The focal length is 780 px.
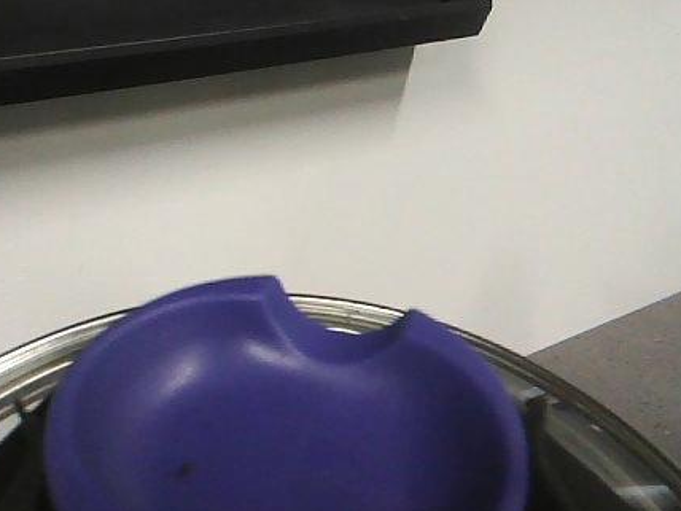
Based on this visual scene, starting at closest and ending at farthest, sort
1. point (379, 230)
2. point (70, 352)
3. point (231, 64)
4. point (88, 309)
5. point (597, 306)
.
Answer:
point (70, 352) < point (231, 64) < point (88, 309) < point (379, 230) < point (597, 306)

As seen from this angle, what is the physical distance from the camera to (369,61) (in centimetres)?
55.2

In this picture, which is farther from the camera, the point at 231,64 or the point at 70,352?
the point at 231,64

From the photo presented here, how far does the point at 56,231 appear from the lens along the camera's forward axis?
0.461m

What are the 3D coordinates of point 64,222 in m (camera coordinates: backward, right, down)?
(-0.463, -0.166, -0.020)

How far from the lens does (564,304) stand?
2.406 feet

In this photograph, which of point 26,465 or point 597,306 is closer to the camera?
point 26,465

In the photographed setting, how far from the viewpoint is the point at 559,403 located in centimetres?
19.2

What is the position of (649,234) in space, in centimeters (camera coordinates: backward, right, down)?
(-77.4, 29.3, -2.1)

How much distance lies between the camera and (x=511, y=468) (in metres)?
0.103

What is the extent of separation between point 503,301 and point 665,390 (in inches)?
5.69

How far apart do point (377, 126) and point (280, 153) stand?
8.2cm

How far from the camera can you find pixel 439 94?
23.34 inches

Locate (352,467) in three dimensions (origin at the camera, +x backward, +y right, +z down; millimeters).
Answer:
(-112, 2, 30)

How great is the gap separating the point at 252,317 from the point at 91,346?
0.025 meters

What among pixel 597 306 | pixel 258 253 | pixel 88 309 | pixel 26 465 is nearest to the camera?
pixel 26 465

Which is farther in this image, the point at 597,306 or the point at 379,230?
the point at 597,306

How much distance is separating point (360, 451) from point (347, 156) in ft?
1.507

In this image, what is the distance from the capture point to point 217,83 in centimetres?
49.4

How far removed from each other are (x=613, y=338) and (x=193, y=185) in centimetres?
44.7

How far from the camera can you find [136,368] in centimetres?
11.6

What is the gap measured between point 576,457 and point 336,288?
49.4 centimetres

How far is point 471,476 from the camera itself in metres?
0.107
